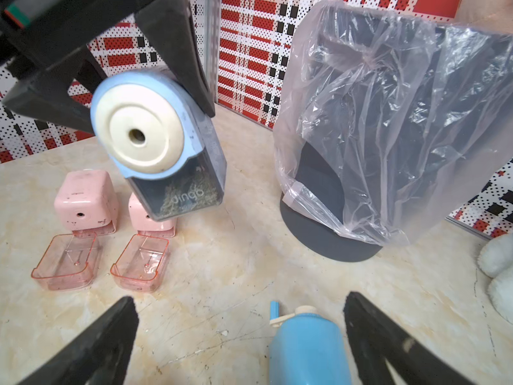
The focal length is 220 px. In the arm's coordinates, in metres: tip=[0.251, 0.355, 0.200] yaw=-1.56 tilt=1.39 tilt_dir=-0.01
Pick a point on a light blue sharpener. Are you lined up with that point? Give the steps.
Light blue sharpener: pixel (308, 346)
Going straight down, the gripper lands: below the picture
Offset right in the picture ≈ 0.071 m
Offset up in the picture ≈ 0.026 m
Picture right, in the arm's axes = (cos(yaw), sin(yaw)) = (cos(-1.56), sin(-1.56)) = (0.011, -1.000)
Picture up, in the arm's axes = (-sin(yaw), cos(yaw)) = (1.000, 0.011)
Move = offset right * picture right + offset up * picture up = 0.071 * (0.011, -1.000) + 0.026 * (1.000, 0.011) = (0.027, -0.071) m
Target = tip + move = (0.251, 0.355) + (0.027, -0.071) = (0.278, 0.284) m
Length of the move = sqrt(0.027^2 + (-0.071)^2) = 0.076 m
Lined up (within 0.02 m)? 0.076 >= 0.02, so no
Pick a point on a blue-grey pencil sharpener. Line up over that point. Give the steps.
Blue-grey pencil sharpener: pixel (158, 140)
Going straight down, the gripper lands: below the picture
Offset right in the picture ≈ -0.049 m
Offset up in the picture ≈ 0.063 m
Picture right, in the arm's axes = (cos(yaw), sin(yaw)) = (cos(-1.56), sin(-1.56)) = (0.011, -1.000)
Picture up, in the arm's axes = (-sin(yaw), cos(yaw)) = (1.000, 0.011)
Move = offset right * picture right + offset up * picture up = -0.049 * (0.011, -1.000) + 0.063 * (1.000, 0.011) = (0.062, 0.050) m
Target = tip + move = (0.251, 0.355) + (0.062, 0.050) = (0.313, 0.405) m
Length of the move = sqrt(0.062^2 + 0.050^2) = 0.080 m
Lined up before the move (within 0.02 m)? 0.080 >= 0.02, so no
